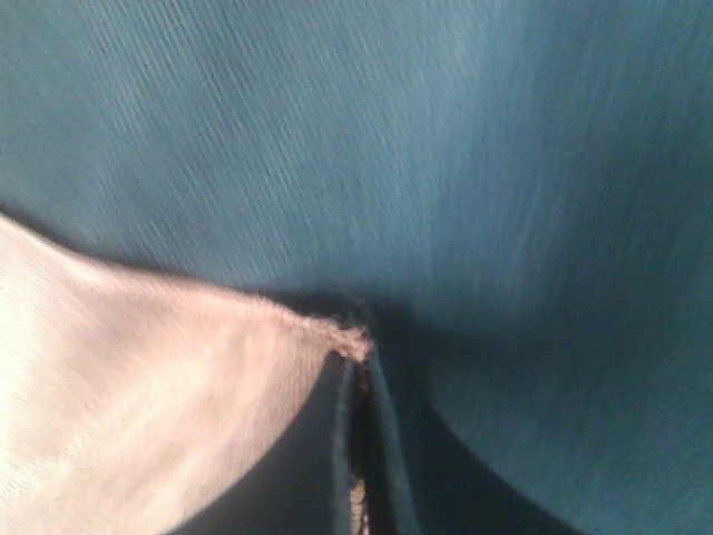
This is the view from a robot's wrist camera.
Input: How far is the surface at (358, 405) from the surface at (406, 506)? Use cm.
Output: 3.7cm
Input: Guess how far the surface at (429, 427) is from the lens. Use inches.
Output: 3.4in
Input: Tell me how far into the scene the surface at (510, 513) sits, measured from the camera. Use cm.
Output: 6.4cm
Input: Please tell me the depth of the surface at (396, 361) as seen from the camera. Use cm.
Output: 11.2cm
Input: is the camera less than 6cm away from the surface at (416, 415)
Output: No
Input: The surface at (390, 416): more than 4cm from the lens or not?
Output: Yes
